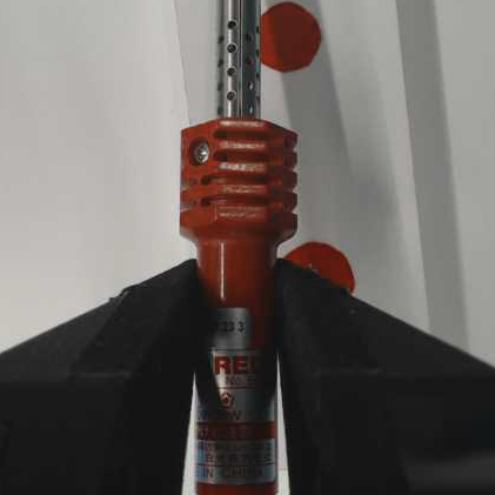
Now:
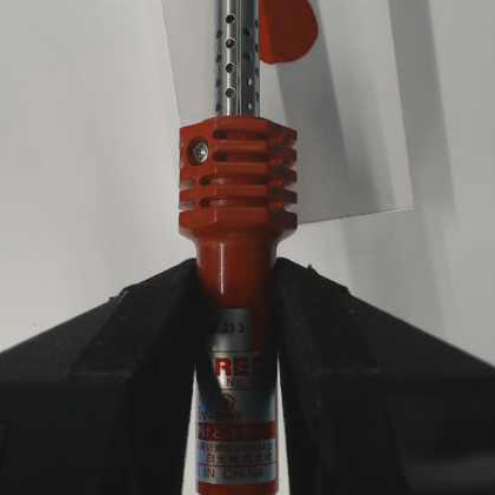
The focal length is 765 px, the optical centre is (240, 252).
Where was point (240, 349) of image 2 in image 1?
moved
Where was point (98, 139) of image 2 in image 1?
hidden
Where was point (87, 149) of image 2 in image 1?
hidden
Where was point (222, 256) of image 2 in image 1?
moved
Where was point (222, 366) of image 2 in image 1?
moved
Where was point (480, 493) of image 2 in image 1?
on the gripper
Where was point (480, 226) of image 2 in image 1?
out of view
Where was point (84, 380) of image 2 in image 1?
on the gripper
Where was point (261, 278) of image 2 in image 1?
on the gripper
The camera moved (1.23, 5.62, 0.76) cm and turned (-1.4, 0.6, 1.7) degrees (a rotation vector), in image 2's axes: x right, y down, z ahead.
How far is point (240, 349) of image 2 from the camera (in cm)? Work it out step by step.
Match in image 1: it moved, so can't triangulate
Estimated depth ≈ 14.3 cm
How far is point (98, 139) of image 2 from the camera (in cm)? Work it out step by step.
Match in image 1: hidden, so can't triangulate
Estimated depth ≈ 20.7 cm
